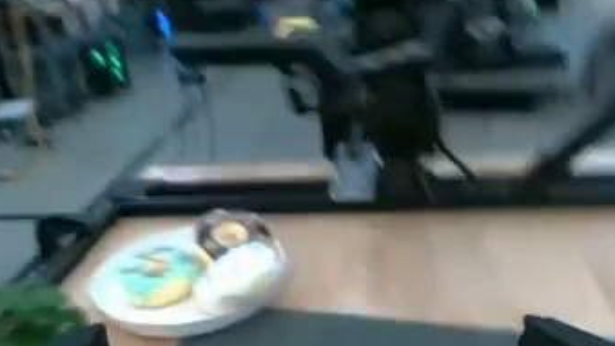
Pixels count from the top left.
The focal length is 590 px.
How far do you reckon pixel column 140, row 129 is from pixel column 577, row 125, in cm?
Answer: About 376.5cm.
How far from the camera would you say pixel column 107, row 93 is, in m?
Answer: Close to 4.962m.
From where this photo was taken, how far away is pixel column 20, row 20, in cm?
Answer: 422.9cm or so.
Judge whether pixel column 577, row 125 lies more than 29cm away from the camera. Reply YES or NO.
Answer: YES.
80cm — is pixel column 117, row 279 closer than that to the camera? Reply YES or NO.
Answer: YES.
